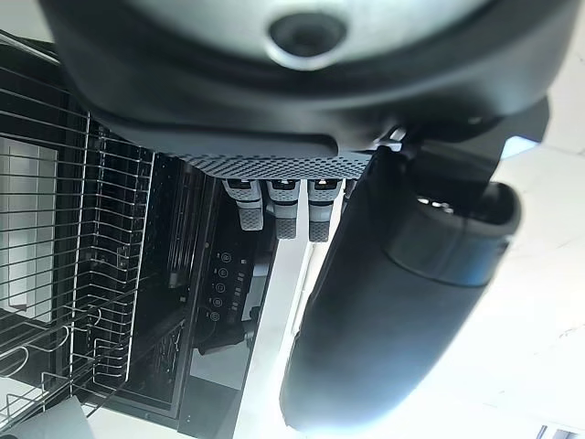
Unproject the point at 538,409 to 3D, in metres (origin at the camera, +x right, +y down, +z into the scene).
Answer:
(0.763, 0.583, 0.911)

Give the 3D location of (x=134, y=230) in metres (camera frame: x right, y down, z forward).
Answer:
(-0.240, -0.003, 0.386)

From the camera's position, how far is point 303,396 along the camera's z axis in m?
0.08

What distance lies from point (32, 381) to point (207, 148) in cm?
60.3

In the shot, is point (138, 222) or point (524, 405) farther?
point (524, 405)

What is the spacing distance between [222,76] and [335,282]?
0.04 meters

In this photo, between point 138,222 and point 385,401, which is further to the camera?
point 138,222

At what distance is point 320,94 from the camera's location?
48 mm

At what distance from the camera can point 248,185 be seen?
0.15 meters

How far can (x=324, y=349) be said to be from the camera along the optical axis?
0.218 feet

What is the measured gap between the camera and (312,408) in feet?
0.25

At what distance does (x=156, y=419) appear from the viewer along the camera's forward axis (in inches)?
17.22

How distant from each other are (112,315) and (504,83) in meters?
0.51

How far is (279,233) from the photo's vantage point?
0.673ft

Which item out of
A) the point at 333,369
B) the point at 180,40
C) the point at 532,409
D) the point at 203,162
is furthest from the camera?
the point at 532,409

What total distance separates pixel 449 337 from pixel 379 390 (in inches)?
0.87

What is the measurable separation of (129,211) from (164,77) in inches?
15.76

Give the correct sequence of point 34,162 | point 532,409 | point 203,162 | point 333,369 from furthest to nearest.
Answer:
point 532,409 → point 34,162 → point 203,162 → point 333,369

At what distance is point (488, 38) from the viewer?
4.0cm

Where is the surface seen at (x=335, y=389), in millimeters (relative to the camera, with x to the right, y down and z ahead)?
(7, 39, 69)

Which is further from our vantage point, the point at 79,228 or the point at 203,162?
the point at 79,228

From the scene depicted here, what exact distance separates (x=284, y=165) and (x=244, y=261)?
294mm

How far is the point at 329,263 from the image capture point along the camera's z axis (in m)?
0.06
